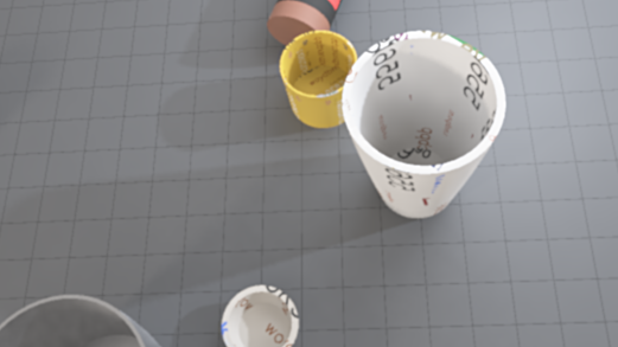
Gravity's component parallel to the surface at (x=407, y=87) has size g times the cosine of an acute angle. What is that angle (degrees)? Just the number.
8
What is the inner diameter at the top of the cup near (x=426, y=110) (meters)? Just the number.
0.083
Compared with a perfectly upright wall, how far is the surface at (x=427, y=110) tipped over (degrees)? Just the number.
9
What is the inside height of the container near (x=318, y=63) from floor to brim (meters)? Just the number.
0.047
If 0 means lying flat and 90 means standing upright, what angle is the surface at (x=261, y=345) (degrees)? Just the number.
0
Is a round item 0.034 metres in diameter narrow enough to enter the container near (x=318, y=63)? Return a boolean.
True
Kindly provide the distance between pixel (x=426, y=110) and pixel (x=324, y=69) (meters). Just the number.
0.109
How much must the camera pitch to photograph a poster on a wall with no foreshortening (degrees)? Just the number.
67
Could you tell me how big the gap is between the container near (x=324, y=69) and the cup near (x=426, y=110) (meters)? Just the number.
0.035
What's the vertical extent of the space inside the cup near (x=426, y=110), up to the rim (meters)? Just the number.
0.123
